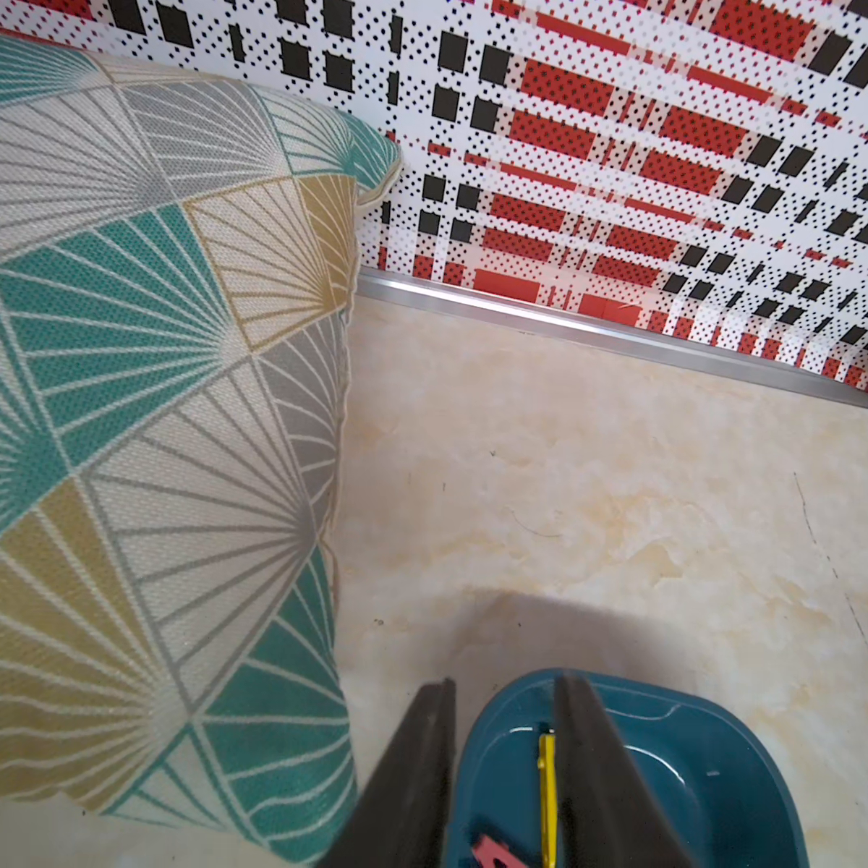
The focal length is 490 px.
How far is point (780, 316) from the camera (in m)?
0.544
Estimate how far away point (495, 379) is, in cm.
42.4
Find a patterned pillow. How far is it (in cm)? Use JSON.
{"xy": [81, 254], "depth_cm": 17.6}
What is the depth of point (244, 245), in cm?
22.3
